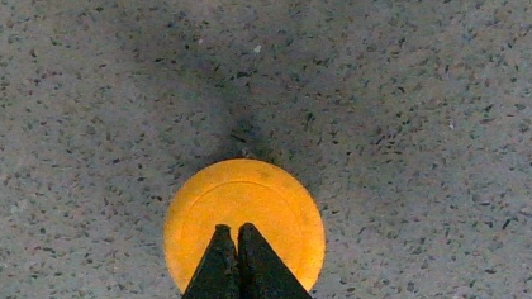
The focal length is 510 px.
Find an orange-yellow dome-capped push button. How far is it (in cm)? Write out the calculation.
Pixel: (238, 190)
Opposite edges: (164, 226), (321, 223)
Apparent size = sqrt((321 - 164)^2 + (226 - 223)^2) = 157 px
Physical size: about 3.7 cm
Distance from the camera = focal length * physical size / apparent size = 510 * 3.7 / 157 = 12.0 cm
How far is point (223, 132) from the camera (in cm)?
18.7
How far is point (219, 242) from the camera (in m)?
0.091
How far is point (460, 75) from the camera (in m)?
0.174
